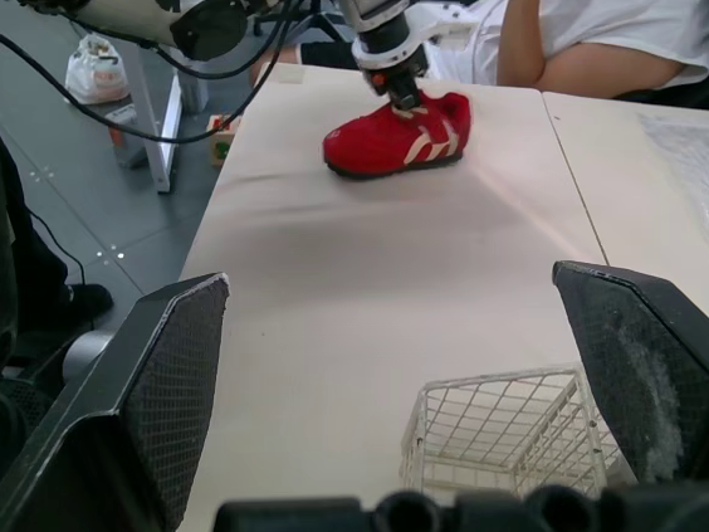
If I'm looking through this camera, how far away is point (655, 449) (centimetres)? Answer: roughly 6.9 centimetres
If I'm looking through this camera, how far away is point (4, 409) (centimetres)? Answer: roughly 31.1 centimetres
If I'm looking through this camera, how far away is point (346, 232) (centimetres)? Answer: roughly 44.8 centimetres
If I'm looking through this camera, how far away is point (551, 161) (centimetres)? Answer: roughly 55.3 centimetres
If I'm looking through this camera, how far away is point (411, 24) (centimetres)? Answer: roughly 42.4 centimetres
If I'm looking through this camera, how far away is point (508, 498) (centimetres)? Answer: roughly 4.9 centimetres
